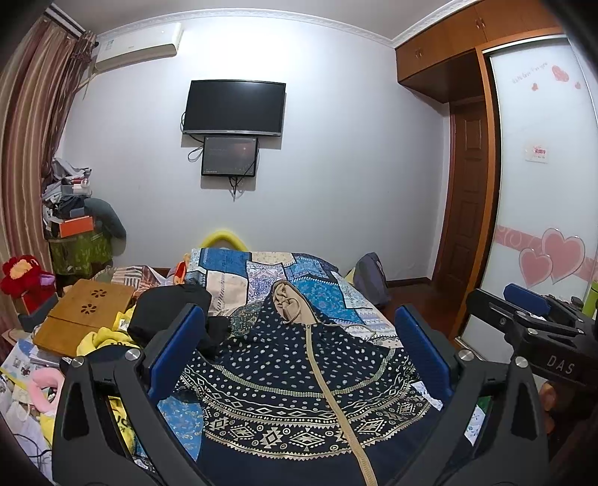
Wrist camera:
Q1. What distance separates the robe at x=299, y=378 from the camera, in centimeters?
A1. 41cm

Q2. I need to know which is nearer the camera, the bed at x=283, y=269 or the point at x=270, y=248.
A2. The bed at x=283, y=269

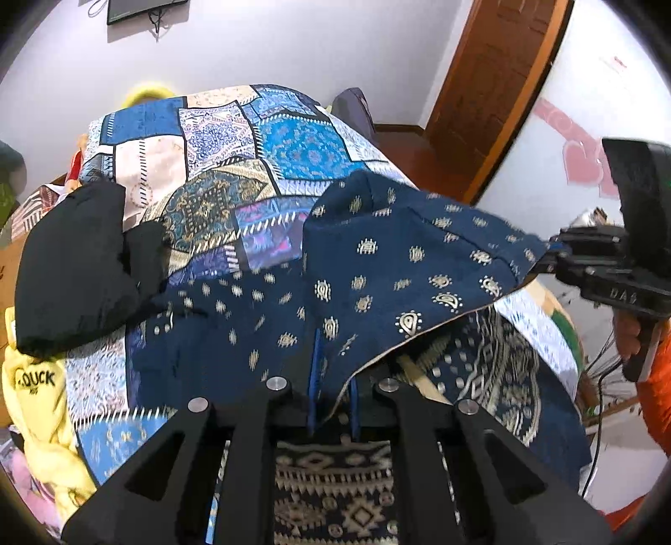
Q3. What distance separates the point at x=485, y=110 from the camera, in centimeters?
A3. 138cm

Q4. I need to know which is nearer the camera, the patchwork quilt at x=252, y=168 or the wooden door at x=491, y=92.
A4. The patchwork quilt

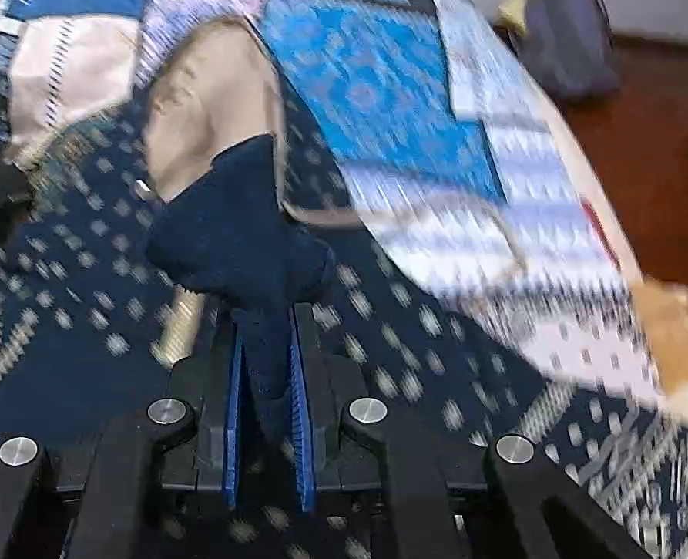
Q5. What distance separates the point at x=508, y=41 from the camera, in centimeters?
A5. 136cm

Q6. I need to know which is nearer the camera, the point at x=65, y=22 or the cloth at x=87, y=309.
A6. The cloth at x=87, y=309

